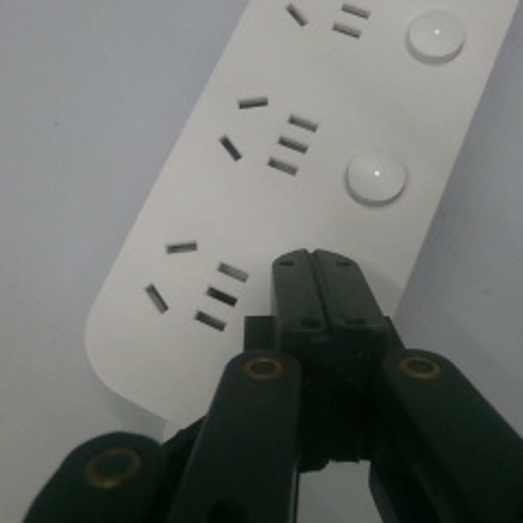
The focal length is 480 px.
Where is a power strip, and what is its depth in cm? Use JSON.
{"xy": [308, 168], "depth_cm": 11.8}
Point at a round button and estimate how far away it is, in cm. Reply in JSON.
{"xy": [436, 31], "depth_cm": 12.2}
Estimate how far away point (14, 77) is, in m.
0.17
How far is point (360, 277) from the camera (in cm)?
8.6
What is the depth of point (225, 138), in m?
0.12
